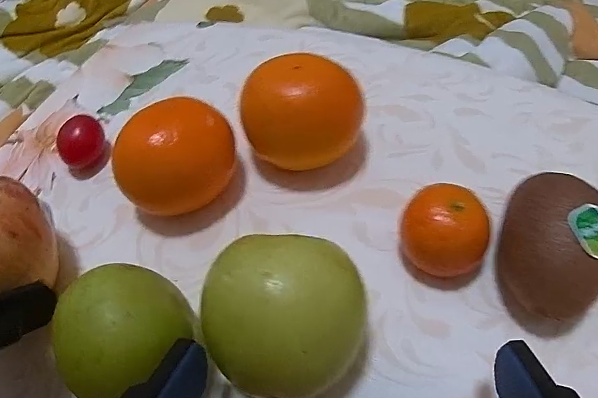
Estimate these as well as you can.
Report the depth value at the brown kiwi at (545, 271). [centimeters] 12.9 centimeters
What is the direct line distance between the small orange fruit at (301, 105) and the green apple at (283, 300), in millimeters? 87 millimeters
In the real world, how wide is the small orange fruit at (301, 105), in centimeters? 5.5 centimeters
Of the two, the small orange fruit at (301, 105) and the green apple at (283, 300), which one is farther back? The small orange fruit
